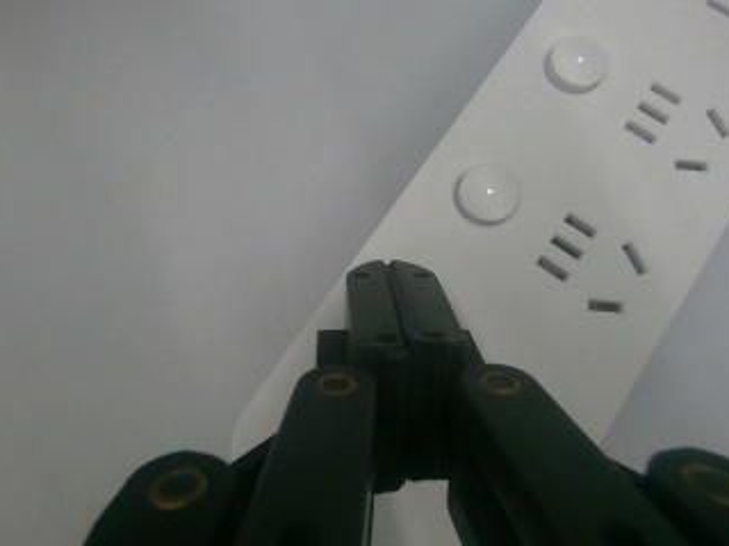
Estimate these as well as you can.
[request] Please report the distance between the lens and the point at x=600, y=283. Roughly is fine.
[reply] 12 cm.
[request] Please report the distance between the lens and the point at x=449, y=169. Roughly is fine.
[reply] 12 cm.
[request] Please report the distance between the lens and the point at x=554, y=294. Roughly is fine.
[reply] 12 cm.
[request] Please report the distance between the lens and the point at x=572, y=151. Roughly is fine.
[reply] 13 cm.
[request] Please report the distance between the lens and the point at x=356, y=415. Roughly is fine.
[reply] 6 cm.
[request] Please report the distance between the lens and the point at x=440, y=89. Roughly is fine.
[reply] 16 cm.
